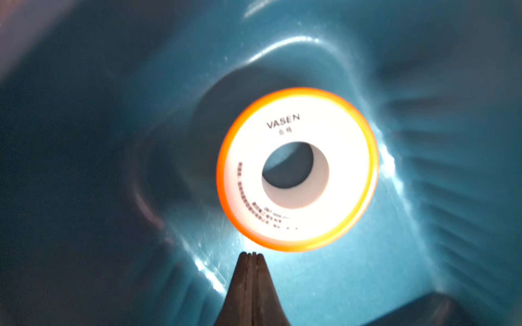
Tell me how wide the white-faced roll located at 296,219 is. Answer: 6.6 cm
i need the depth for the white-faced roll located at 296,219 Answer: 8.3 cm
